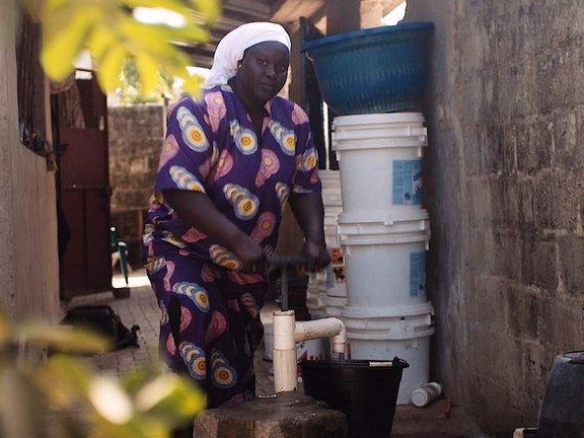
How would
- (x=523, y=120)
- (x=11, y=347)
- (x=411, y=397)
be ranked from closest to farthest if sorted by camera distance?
1. (x=11, y=347)
2. (x=523, y=120)
3. (x=411, y=397)

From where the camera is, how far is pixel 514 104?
16.8ft

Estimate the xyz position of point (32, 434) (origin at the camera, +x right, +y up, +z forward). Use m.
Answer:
(-0.15, -0.13, 0.71)

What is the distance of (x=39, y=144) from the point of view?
821 cm

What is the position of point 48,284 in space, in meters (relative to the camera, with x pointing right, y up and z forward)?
(-1.74, -0.47, 8.58)

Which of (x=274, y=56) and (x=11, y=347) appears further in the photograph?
(x=274, y=56)

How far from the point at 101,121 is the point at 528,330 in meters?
12.6

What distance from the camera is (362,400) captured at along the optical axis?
436cm

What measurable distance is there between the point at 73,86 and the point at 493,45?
9.33 meters

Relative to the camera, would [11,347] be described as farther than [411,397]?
No

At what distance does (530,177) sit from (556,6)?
0.72 m

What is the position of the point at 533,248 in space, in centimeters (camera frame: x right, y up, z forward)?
(98, -12, 492)

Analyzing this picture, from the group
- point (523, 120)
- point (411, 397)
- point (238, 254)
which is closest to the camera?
point (238, 254)

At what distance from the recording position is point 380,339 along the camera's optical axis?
21.4 feet

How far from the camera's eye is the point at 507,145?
206 inches

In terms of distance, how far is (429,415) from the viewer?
6.22m

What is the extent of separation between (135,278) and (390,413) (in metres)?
13.0

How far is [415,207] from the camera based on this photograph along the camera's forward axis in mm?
6517

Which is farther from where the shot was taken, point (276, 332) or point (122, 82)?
point (276, 332)

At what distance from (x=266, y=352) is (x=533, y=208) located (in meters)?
3.47

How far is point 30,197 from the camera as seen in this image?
7.28 meters

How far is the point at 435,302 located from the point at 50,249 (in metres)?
3.57

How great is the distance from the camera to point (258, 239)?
4.56 metres
